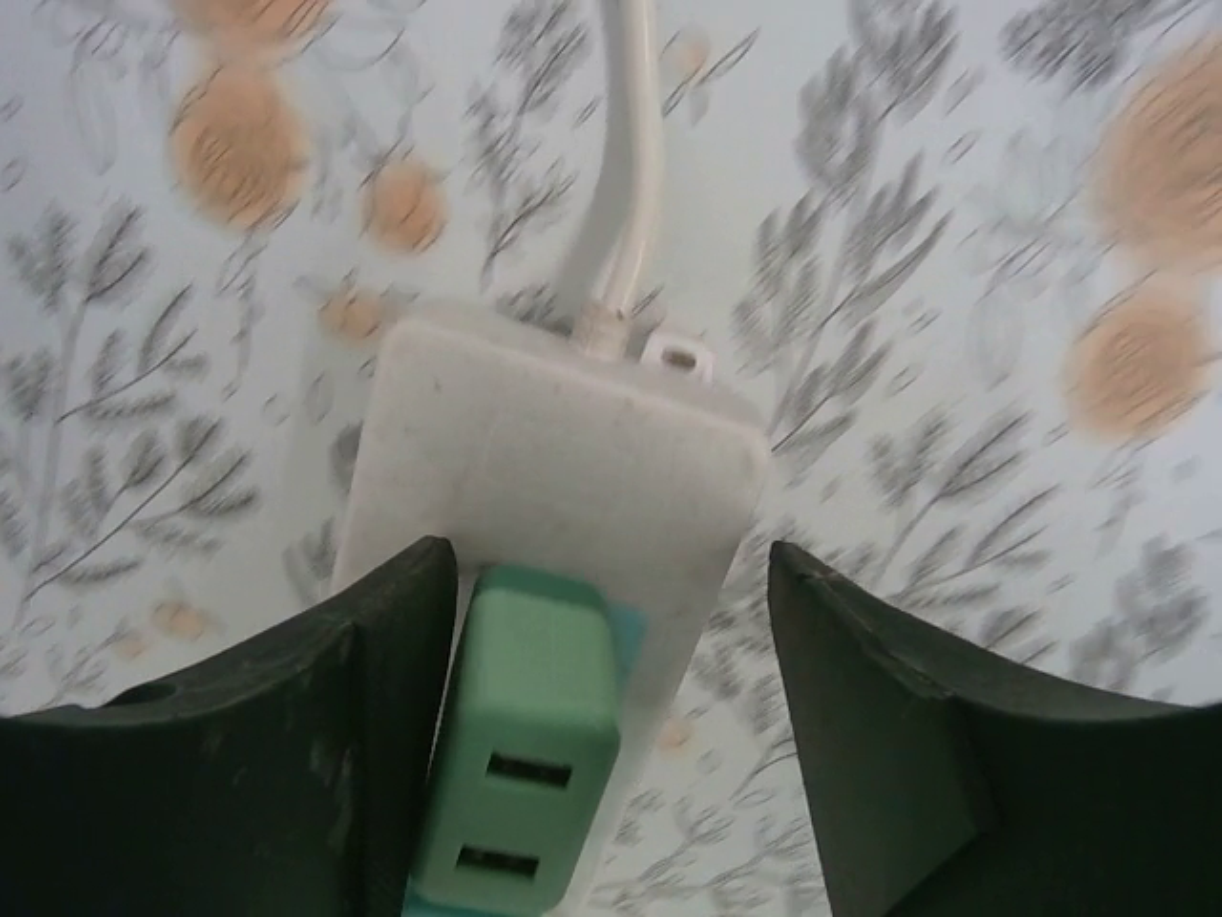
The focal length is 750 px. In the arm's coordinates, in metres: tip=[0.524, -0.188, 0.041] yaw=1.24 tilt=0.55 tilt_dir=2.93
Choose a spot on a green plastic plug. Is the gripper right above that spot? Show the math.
Green plastic plug: pixel (518, 736)
Spot straight below the gripper: (610, 554)
Gap right in the image: about -0.010 m
Gap up in the image: about -0.010 m
Image right, in the arm's axes = (cos(yaw), sin(yaw)) = (cos(1.24), sin(1.24)) = (0.325, 0.946)
Image up, in the arm's axes = (-sin(yaw), cos(yaw)) = (-0.946, 0.325)
Move = gap right * image right + gap up * image up = -0.010 * (0.325, 0.946) + (-0.010) * (-0.946, 0.325) = (0.006, -0.013) m
Goal = tip + move = (0.524, -0.188) + (0.006, -0.013) = (0.530, -0.201) m
Length of the move = sqrt(0.006^2 + (-0.013)^2) = 0.014 m
Lined up (within 0.02 m)? 0.014 < 0.02, so yes
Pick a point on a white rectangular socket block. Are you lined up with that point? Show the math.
White rectangular socket block: pixel (556, 469)
Spot straight below the gripper: (610, 554)
Gap right in the image: about -0.009 m
Gap up in the image: about 0.018 m
Image right, in the arm's axes = (cos(yaw), sin(yaw)) = (cos(1.24), sin(1.24)) = (0.325, 0.946)
Image up, in the arm's axes = (-sin(yaw), cos(yaw)) = (-0.946, 0.325)
Move = gap right * image right + gap up * image up = -0.009 * (0.325, 0.946) + 0.018 * (-0.946, 0.325) = (-0.020, -0.003) m
Goal = tip + move = (0.524, -0.188) + (-0.020, -0.003) = (0.504, -0.191) m
Length of the move = sqrt((-0.020)^2 + (-0.003)^2) = 0.02022 m
Lined up (within 0.02 m)? 0.02022 >= 0.02, so no
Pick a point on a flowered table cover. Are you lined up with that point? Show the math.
Flowered table cover: pixel (955, 230)
Spot straight below the gripper: (610, 554)
Gap right in the image: about 0.069 m
Gap up in the image: about 0.061 m
Image right, in the arm's axes = (cos(yaw), sin(yaw)) = (cos(1.24), sin(1.24)) = (0.325, 0.946)
Image up, in the arm's axes = (-sin(yaw), cos(yaw)) = (-0.946, 0.325)
Move = gap right * image right + gap up * image up = 0.069 * (0.325, 0.946) + 0.061 * (-0.946, 0.325) = (-0.035, 0.085) m
Goal = tip + move = (0.524, -0.188) + (-0.035, 0.085) = (0.489, -0.103) m
Length of the move = sqrt((-0.035)^2 + 0.085^2) = 0.092 m
Lined up (within 0.02 m)? 0.092 >= 0.02, so no
